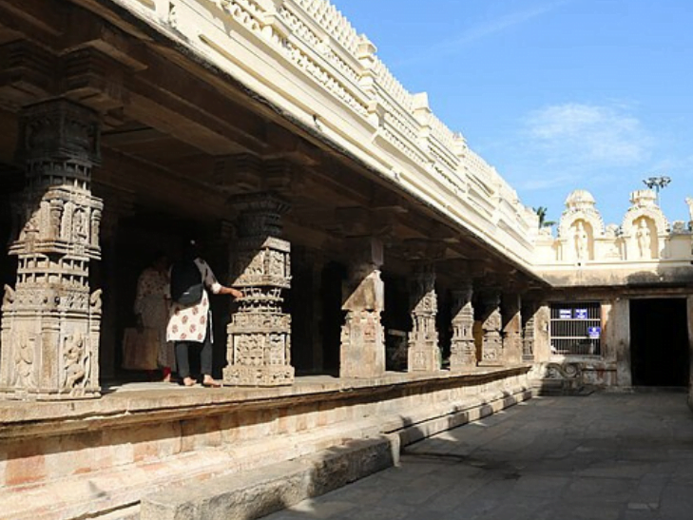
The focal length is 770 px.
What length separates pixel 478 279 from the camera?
1629cm

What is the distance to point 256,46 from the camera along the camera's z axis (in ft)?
24.9

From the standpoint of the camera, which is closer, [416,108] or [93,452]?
[93,452]

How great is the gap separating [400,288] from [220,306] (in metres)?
9.01

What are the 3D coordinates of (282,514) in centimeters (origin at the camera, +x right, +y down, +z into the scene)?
(-47, 186, 560)

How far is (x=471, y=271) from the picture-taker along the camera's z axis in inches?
559

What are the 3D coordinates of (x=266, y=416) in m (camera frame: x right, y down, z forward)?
(-0.69, 1.35, 6.58)

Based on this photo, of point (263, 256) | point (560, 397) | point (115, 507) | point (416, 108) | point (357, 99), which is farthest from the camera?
point (560, 397)

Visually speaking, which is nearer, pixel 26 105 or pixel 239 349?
pixel 26 105

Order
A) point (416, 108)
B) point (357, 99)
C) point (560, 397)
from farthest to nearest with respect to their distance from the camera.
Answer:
1. point (560, 397)
2. point (416, 108)
3. point (357, 99)

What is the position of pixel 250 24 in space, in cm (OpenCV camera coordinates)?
(-96, -234, 759)

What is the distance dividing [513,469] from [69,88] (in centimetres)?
587

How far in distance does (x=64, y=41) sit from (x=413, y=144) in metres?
8.55

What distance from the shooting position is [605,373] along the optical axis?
2198cm

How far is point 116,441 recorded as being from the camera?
4822 millimetres

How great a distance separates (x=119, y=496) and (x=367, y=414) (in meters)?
4.47

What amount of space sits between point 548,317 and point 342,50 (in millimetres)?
14879

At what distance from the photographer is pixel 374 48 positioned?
10891 millimetres

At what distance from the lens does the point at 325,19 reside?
9858 mm

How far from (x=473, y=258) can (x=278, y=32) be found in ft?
22.9

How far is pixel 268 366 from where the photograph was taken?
6862 millimetres

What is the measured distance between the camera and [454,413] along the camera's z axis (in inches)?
464

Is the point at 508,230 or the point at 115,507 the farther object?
the point at 508,230
